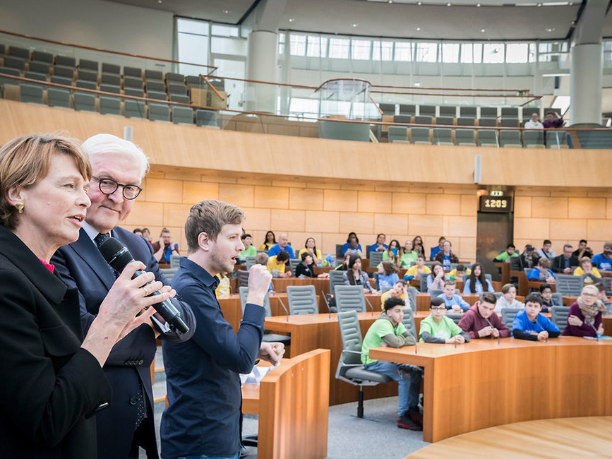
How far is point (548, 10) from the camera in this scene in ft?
50.2

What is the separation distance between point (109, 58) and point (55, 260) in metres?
11.4

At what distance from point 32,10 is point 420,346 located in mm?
14265

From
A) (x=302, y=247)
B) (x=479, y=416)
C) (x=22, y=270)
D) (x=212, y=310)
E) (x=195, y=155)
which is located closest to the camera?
(x=22, y=270)

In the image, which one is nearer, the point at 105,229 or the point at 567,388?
the point at 105,229

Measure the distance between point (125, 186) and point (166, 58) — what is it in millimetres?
15666

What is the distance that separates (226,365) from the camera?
1.59 metres

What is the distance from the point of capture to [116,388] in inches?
47.5

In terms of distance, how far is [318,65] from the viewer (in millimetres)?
17933

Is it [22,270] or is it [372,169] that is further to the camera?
[372,169]

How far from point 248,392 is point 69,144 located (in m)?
2.09

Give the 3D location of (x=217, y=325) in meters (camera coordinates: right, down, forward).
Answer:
(-0.25, 0.28, 1.57)

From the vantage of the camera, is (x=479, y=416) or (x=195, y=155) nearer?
(x=479, y=416)

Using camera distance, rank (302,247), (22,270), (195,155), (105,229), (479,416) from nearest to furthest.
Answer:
(22,270)
(105,229)
(479,416)
(195,155)
(302,247)

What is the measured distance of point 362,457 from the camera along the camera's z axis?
4036 mm

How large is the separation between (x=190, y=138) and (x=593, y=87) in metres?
10.9

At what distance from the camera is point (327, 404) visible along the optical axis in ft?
12.5

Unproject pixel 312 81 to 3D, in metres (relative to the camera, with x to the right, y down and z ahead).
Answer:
(0.21, -4.87, 17.96)

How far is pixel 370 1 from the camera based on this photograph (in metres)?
15.1

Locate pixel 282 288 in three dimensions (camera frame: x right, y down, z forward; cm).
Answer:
(-39, 95, 875)

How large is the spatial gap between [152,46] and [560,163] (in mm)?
11350

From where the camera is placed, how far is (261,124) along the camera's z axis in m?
11.7

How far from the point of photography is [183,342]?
1603mm
